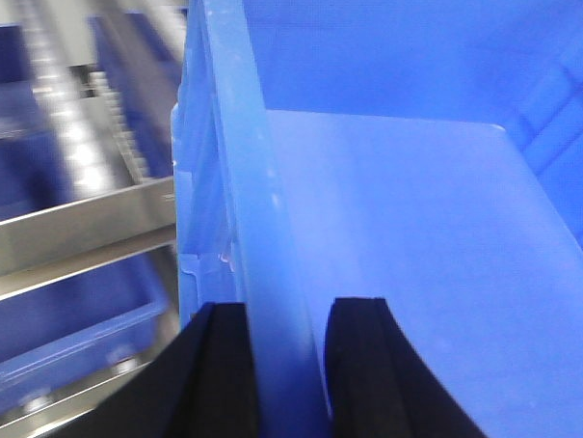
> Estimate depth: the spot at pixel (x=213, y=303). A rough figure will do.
Approximately 110 millimeters.
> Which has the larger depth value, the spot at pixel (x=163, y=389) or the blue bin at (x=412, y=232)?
The farther one is the blue bin at (x=412, y=232).
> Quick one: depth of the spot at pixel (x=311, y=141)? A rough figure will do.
The depth is 358 millimeters.
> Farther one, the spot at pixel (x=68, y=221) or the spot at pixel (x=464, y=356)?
The spot at pixel (x=68, y=221) is further away.
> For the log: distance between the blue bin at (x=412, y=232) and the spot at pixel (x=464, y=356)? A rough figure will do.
About 88 millimeters.
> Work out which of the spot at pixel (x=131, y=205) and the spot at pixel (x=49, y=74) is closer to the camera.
The spot at pixel (x=131, y=205).
